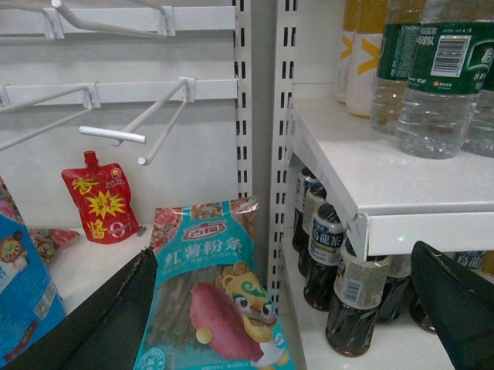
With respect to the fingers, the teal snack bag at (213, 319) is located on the left.
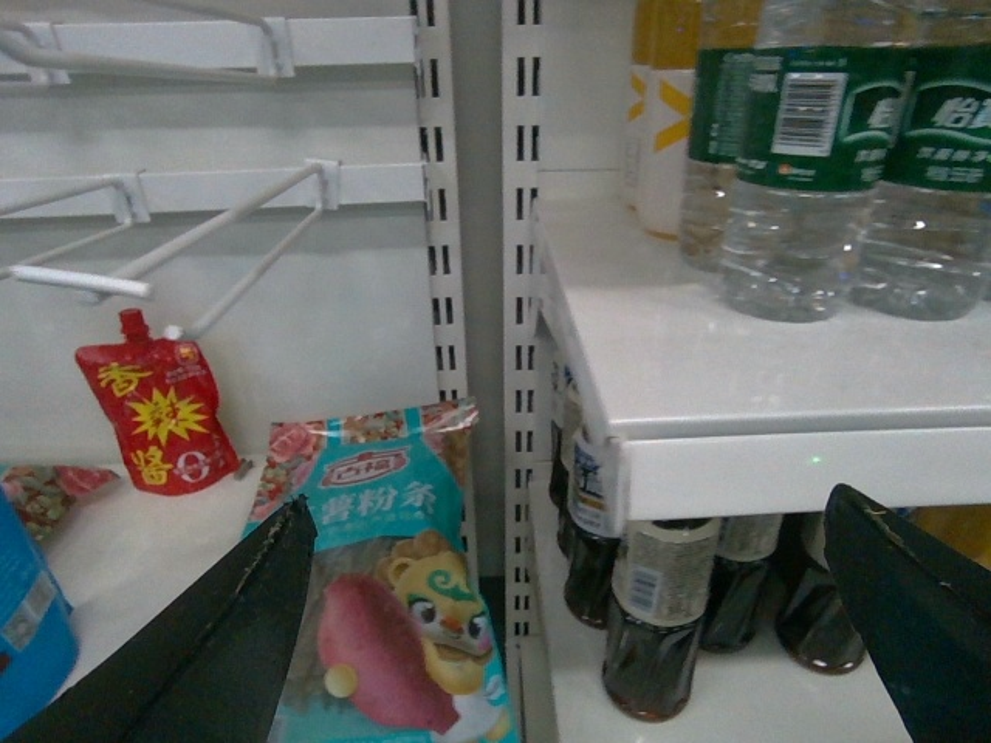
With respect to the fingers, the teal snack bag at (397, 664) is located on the left.
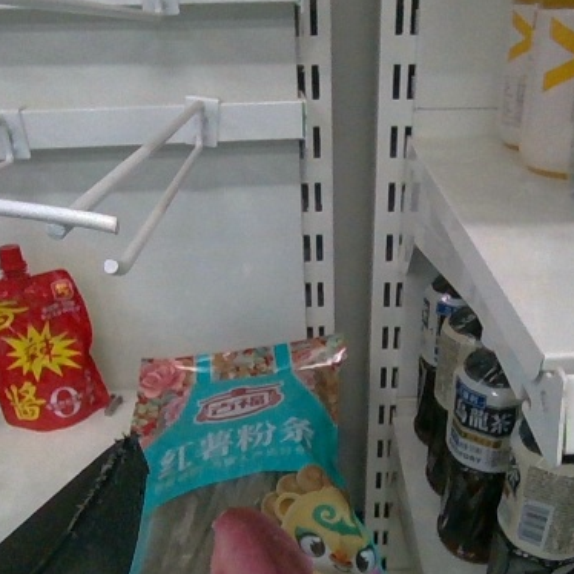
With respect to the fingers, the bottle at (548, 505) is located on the right.
